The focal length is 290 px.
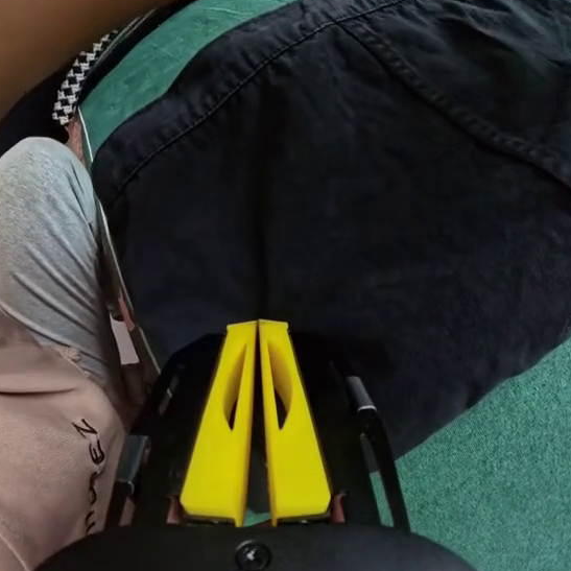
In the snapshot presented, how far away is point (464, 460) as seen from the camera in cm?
36.8

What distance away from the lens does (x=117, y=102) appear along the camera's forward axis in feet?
2.40

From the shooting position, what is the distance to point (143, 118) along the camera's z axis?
0.42 meters

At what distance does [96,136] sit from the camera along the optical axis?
2.421ft
